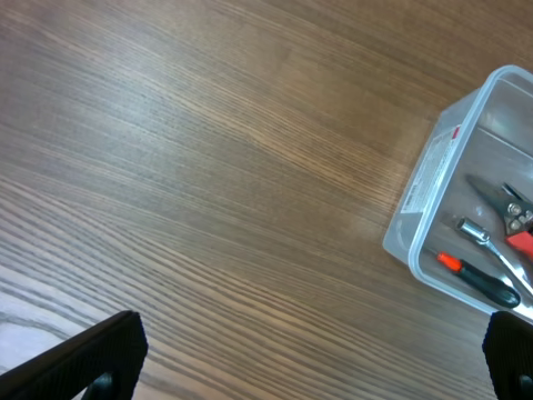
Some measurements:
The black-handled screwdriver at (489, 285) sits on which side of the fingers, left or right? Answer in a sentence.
Relative to my fingers, the black-handled screwdriver at (489, 285) is on my right.
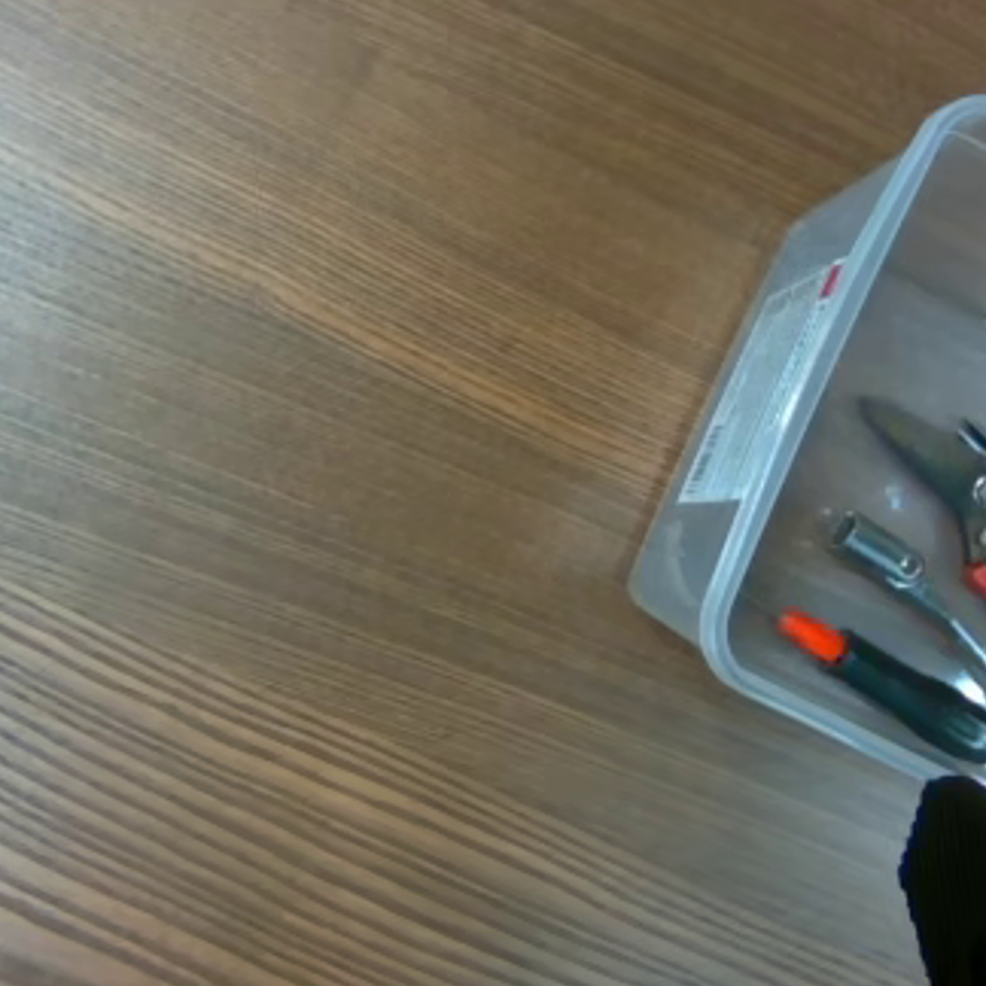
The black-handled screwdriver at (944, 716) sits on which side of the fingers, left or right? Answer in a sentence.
Relative to my fingers, the black-handled screwdriver at (944, 716) is on my right.
